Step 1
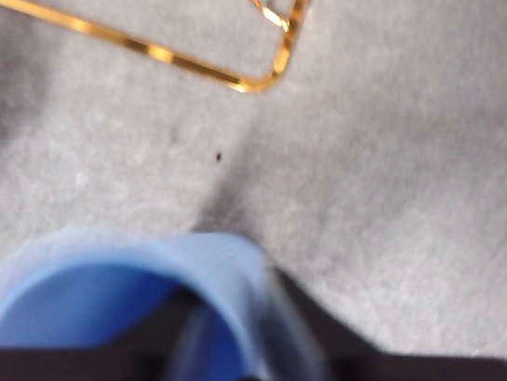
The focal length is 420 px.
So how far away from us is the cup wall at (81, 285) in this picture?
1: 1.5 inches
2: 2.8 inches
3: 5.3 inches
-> 3: 5.3 inches
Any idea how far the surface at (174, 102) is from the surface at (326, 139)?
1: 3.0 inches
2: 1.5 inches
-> 1: 3.0 inches
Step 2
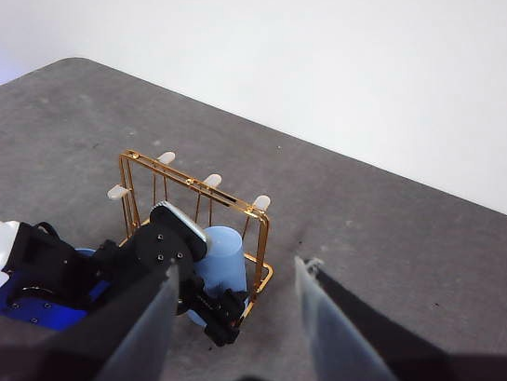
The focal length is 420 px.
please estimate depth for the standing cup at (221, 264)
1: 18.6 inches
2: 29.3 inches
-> 1: 18.6 inches
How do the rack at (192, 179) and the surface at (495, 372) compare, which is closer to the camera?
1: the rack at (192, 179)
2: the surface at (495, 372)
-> 2: the surface at (495, 372)
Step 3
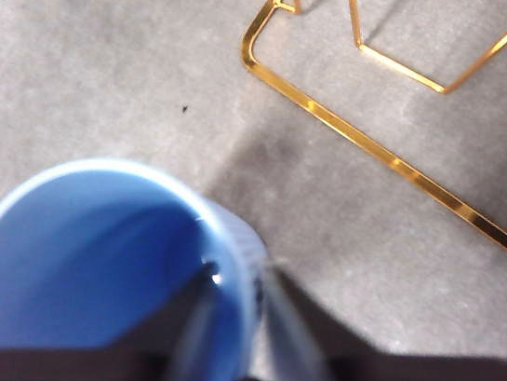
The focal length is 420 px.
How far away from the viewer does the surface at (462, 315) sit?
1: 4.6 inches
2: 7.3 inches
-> 2: 7.3 inches
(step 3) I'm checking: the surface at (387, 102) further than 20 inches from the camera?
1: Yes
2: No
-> 2: No
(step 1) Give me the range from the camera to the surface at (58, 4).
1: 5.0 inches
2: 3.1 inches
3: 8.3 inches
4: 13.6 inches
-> 3: 8.3 inches
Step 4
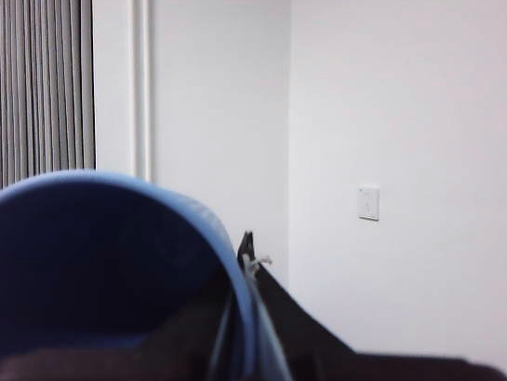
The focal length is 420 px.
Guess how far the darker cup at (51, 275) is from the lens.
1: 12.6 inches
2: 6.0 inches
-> 2: 6.0 inches
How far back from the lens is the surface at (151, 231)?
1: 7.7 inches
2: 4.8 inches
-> 1: 7.7 inches
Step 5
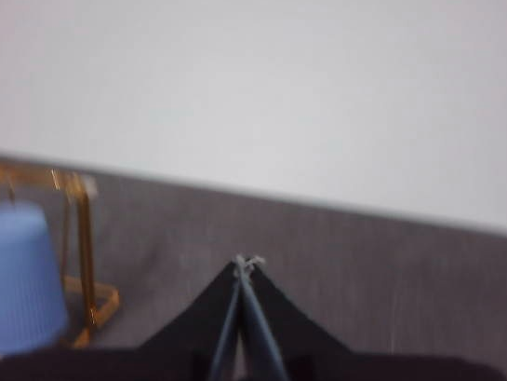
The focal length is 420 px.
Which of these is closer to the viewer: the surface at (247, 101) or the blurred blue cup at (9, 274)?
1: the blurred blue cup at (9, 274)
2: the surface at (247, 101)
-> 1: the blurred blue cup at (9, 274)
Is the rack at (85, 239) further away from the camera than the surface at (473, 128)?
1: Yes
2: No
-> 2: No
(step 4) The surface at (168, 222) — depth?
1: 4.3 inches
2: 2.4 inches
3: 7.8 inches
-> 3: 7.8 inches
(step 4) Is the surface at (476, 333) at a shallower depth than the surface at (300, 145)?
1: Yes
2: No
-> 1: Yes
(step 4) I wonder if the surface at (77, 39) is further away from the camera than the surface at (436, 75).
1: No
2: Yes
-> 2: Yes
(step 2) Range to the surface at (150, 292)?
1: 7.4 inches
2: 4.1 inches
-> 2: 4.1 inches
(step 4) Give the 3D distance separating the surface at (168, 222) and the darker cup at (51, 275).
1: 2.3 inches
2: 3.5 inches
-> 1: 2.3 inches
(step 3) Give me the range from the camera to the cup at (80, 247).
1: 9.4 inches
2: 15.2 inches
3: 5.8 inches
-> 3: 5.8 inches
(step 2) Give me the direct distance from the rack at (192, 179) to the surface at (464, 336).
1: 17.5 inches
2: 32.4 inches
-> 1: 17.5 inches
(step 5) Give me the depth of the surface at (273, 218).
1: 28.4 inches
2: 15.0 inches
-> 1: 28.4 inches
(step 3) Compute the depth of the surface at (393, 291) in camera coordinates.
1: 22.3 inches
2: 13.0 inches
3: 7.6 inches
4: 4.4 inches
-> 3: 7.6 inches
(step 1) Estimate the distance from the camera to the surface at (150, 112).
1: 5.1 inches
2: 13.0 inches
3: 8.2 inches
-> 3: 8.2 inches
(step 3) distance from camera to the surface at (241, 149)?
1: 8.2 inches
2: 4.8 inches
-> 1: 8.2 inches
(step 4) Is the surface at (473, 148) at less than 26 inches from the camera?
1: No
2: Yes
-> 1: No
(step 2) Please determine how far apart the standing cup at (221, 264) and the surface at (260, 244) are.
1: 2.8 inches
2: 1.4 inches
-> 1: 2.8 inches
